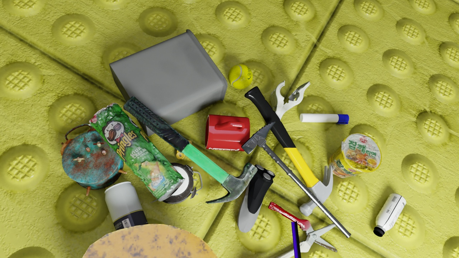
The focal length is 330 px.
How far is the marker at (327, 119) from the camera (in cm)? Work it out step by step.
Edge pixels: (299, 117), (349, 119)
True size parallel to the image plane ≈ 13.5 cm
Apparent size = √((349 - 299)² + (119 - 117)²) = 50 px
Distance = focal length · true size / apparent size = 330 · 13.5 / 50 = 89.1 cm
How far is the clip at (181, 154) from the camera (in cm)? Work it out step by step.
Edge pixels: (175, 155), (191, 142)
True size parallel to the image plane ≈ 5.1 cm
Apparent size = √((191 - 175)² + (155 - 142)²) = 21 px
Distance = focal length · true size / apparent size = 330 · 5.1 / 21 = 80.1 cm
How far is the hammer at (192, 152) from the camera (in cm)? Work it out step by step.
Edge pixels: (123, 105), (252, 178)
True size parallel to the image plane ≈ 32.4 cm
Apparent size = √((252 - 123)² + (178 - 105)²) = 148 px
Distance = focal length · true size / apparent size = 330 · 32.4 / 148 = 72.2 cm
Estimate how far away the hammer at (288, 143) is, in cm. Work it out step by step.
Edge pixels: (254, 86), (313, 208)
True size parallel to the image plane ≈ 32.4 cm
Apparent size = √((313 - 254)² + (208 - 86)²) = 136 px
Distance = focal length · true size / apparent size = 330 · 32.4 / 136 = 78.6 cm
